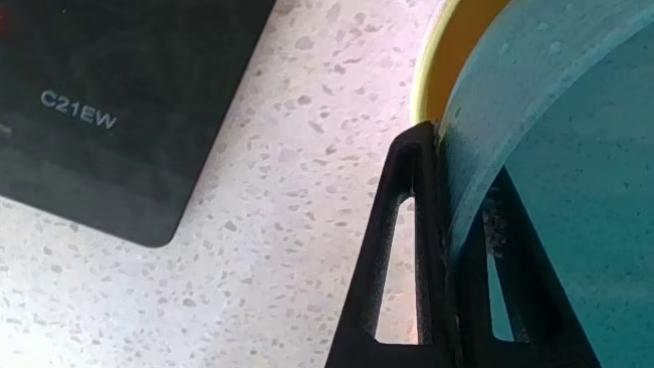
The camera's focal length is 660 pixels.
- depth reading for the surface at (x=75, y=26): 19 cm
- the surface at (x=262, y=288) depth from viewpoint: 25 cm
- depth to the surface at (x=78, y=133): 21 cm
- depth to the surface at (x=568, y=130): 16 cm
